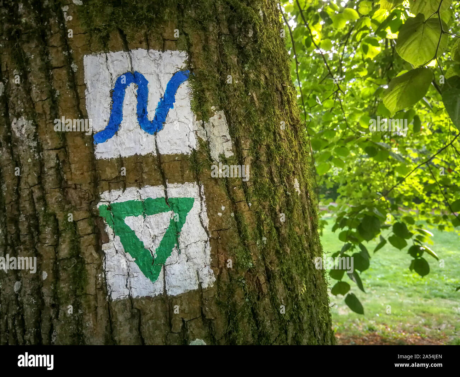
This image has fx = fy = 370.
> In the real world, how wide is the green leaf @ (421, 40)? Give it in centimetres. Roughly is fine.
My estimate is 8cm.
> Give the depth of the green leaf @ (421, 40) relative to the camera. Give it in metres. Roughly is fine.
It's about 0.53m away.
